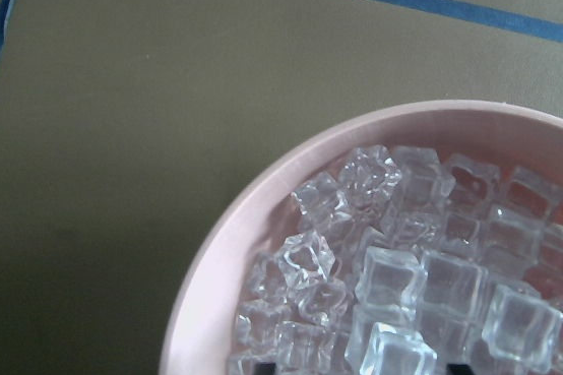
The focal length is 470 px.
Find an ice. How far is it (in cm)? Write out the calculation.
Location: (520, 331)
Opposite edges: (487, 317), (557, 341)
Span in the image = √((557 − 487)² + (341 − 317)²) = 74 px
Actual span ≈ 2.8 cm
Depth = focal length × actual span / span in the image = 470 × 2.8 / 74 = 17.8 cm
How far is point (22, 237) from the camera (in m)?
0.26
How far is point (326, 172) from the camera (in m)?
0.21
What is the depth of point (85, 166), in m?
0.26
